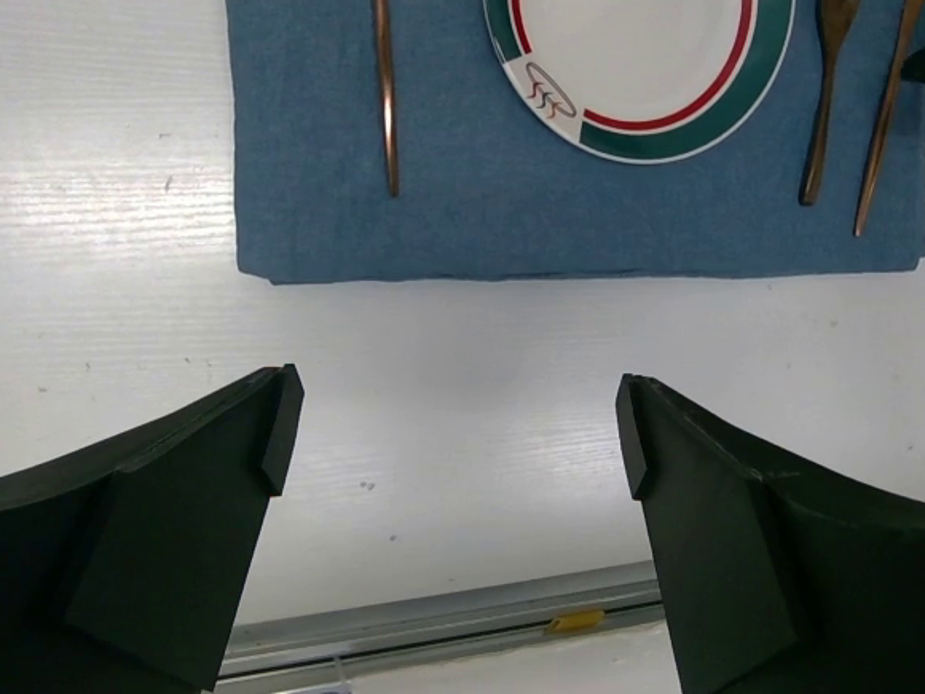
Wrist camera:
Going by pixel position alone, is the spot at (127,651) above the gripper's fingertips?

No.

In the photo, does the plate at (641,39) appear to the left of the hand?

no

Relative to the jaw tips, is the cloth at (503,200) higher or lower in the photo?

In the photo, the cloth at (503,200) appears higher than the jaw tips.

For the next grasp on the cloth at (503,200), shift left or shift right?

I'd say right.

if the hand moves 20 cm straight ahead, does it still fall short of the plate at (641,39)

yes

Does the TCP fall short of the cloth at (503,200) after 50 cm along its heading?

no

